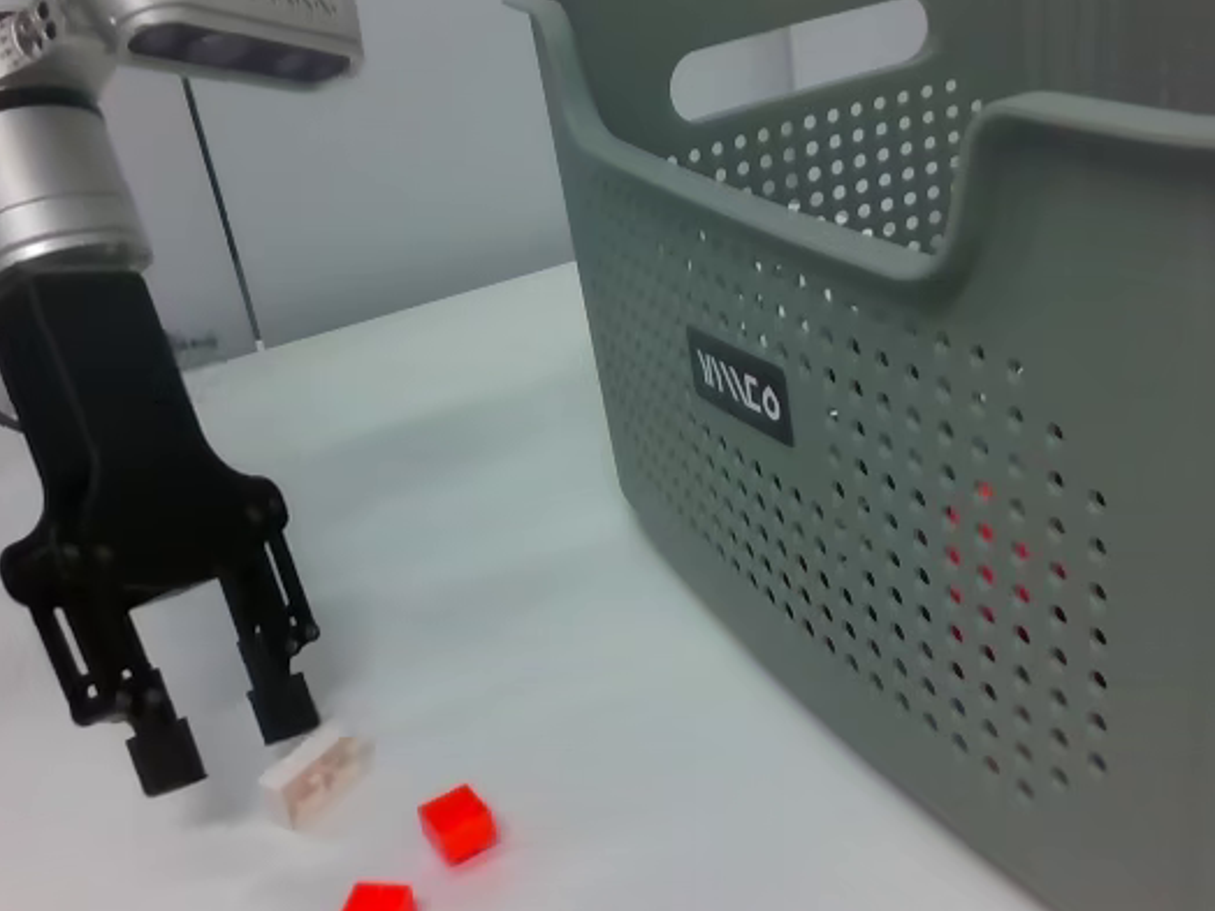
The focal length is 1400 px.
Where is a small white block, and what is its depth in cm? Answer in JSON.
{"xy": [316, 775], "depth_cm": 43.0}
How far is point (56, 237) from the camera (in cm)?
38.7
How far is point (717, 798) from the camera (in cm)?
39.3
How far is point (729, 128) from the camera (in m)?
0.55
